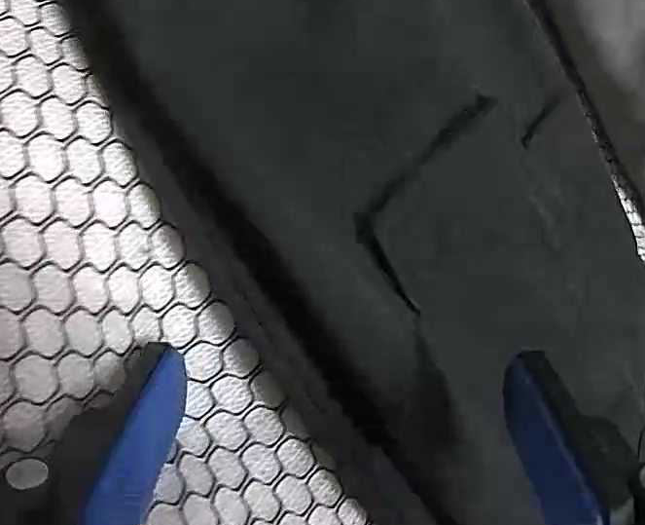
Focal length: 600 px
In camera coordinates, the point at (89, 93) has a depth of 13 centimetres.
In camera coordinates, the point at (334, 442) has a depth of 15 centimetres.
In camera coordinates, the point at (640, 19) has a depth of 27 centimetres.
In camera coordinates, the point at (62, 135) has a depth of 13 centimetres.
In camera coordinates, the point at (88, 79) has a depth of 13 centimetres.
